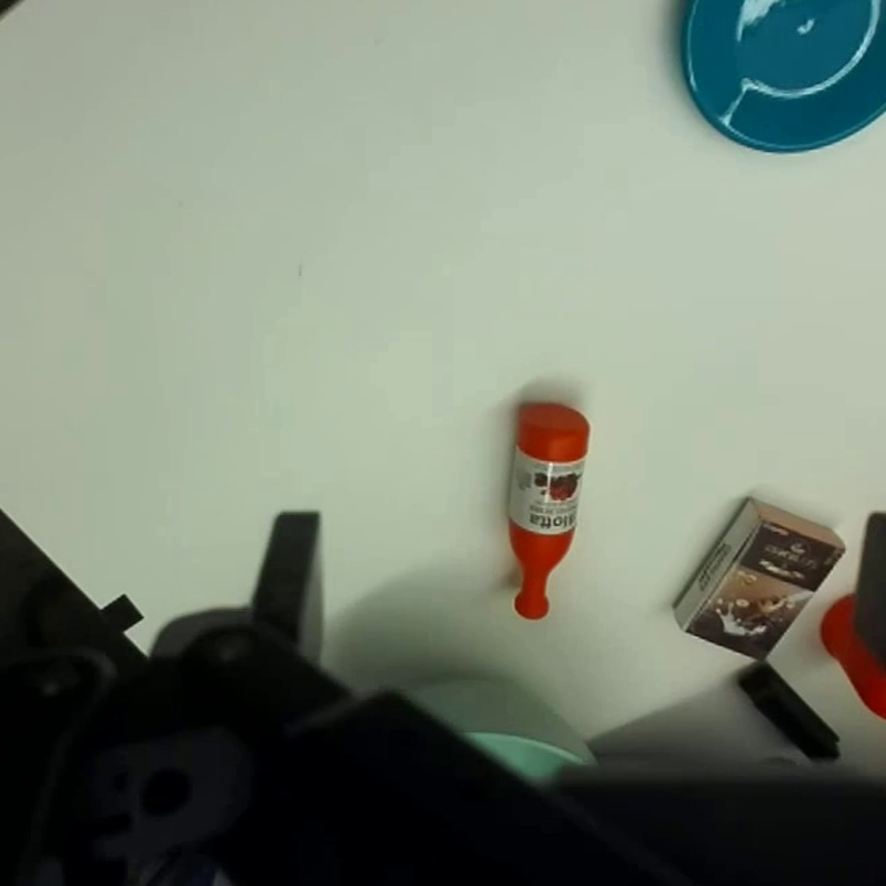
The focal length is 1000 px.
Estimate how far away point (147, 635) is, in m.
0.546
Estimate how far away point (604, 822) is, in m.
0.085
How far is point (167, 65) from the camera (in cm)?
40.8
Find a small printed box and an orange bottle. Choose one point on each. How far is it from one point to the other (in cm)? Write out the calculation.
Small printed box: at (753, 585), depth ~ 49.7 cm
Orange bottle: at (548, 421), depth ~ 46.3 cm
Offset across the image ~ 13.5 cm
Depth offset = 49.7 - 46.3 = 3.4 cm
Straight-line distance = sqrt(offset across the image**2 + depth offset**2) = sqrt(13.5**2 + 3.4**2) = 13.9 cm
